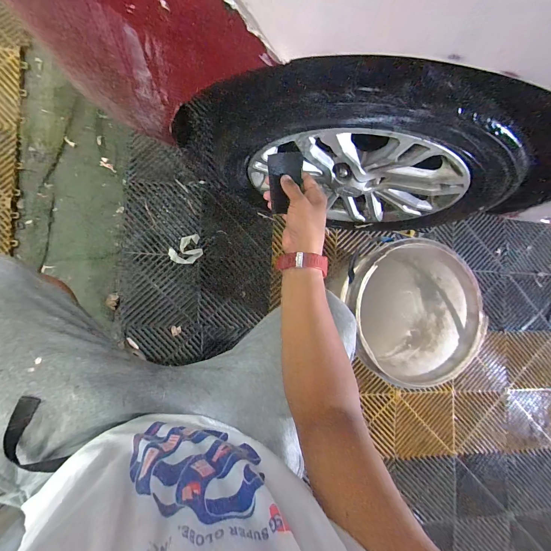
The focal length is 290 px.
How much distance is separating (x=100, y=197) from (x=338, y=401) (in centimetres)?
79.5

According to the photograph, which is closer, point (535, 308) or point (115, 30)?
point (115, 30)

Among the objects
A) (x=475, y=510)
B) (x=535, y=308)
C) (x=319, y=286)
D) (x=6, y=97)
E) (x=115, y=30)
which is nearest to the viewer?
(x=115, y=30)

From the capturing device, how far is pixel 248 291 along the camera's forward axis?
0.836 m

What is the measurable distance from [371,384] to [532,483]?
0.651 metres

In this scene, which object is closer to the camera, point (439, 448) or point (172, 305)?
point (172, 305)

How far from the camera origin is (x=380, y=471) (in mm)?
324

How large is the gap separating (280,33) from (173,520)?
425 mm

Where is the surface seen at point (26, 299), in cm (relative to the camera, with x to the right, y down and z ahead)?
(-38.8, 3.8, 45.1)

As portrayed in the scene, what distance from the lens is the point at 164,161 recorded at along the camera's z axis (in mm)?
804

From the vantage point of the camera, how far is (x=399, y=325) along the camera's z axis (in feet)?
2.887

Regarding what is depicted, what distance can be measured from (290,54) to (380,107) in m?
0.135

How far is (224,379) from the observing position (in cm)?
48.0

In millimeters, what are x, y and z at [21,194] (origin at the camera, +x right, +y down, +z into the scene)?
(-664, -213, 760)

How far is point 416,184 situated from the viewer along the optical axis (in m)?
0.519

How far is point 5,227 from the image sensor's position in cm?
74.9

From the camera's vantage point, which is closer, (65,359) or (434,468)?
(65,359)

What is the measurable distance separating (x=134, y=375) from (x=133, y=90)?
41.2 cm

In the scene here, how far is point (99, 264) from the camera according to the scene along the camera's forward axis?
80.6 centimetres

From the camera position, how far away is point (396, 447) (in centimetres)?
88.5

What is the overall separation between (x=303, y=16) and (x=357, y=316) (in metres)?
0.445

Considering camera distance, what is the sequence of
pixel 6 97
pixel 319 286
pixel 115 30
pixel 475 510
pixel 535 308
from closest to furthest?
pixel 115 30 < pixel 319 286 < pixel 6 97 < pixel 475 510 < pixel 535 308

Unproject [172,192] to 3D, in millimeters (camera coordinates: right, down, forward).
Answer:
(-285, -230, 806)
